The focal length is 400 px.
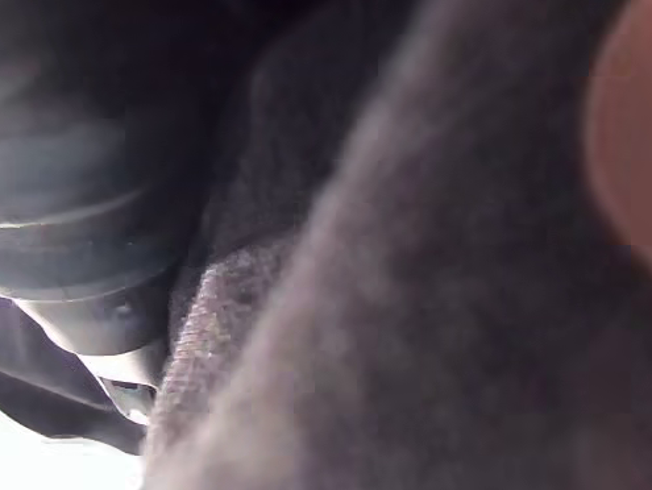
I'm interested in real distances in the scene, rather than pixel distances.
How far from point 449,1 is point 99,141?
2.22 inches

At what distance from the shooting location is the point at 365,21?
0.182ft

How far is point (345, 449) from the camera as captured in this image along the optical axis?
4.3 centimetres

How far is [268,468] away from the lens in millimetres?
46

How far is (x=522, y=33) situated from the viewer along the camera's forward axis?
0.150 ft

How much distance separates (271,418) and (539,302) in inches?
1.24

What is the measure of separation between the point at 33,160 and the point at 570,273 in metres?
0.077

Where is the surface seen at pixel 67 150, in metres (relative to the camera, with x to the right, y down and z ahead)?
(-0.043, -0.016, 0.063)

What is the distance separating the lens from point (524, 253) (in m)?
0.043

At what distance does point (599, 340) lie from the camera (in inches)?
1.57

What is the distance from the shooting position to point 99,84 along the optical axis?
6.1cm

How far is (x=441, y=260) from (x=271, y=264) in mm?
22

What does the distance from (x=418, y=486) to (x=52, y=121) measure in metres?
0.071

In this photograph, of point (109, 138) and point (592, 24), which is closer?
point (592, 24)

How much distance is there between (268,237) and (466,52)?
34 millimetres

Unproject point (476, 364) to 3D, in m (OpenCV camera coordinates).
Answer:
(0.014, 0.012, 0.041)

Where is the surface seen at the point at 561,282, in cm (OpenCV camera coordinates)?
(2.3, 0.4, 4.2)

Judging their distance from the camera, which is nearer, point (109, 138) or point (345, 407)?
point (345, 407)

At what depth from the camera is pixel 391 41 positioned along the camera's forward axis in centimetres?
5.3

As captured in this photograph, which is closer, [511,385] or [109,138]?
[511,385]

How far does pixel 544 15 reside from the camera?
45 mm
